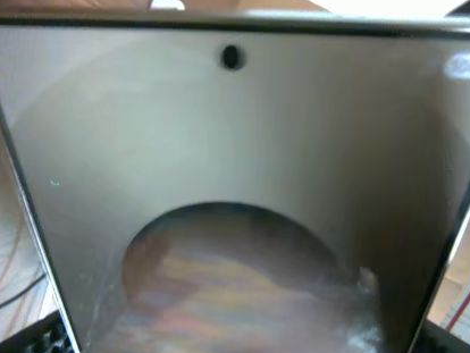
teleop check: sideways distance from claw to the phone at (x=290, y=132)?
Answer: right 9 mm
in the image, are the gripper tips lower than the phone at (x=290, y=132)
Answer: yes
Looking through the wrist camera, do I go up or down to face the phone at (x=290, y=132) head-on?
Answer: up
